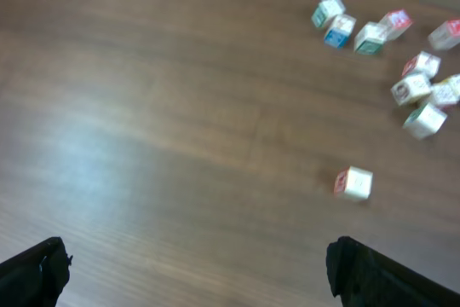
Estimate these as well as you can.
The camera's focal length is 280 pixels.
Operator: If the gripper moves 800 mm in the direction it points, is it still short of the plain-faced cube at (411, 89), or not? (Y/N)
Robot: N
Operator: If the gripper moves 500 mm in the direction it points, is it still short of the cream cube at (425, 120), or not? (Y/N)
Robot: N
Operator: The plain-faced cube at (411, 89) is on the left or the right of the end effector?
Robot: Looks like right.
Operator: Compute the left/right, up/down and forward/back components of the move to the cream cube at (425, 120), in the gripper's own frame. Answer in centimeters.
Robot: You'd move 30.7 cm right, 5.1 cm down and 28.7 cm forward.
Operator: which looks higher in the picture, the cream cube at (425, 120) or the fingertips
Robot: In the picture, the cream cube at (425, 120) appears higher than the fingertips.
